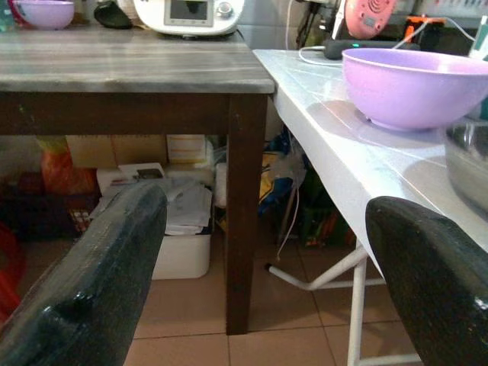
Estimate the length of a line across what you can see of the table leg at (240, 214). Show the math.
Physical size: about 6.0 cm
Edges: (226, 214), (256, 215)
Size in pixels = sqrt((256 - 226)^2 + (215 - 214)^2) = 30 px
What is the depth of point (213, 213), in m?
0.997
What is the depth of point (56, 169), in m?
1.022
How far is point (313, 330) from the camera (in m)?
0.882
